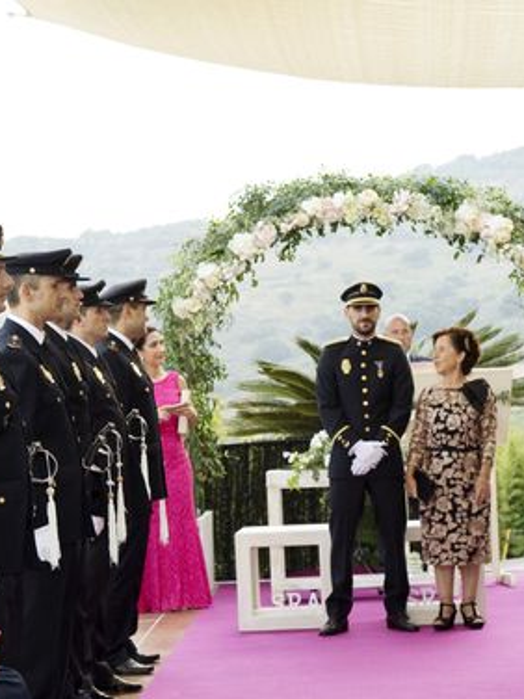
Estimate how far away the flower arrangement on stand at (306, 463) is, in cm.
964.8
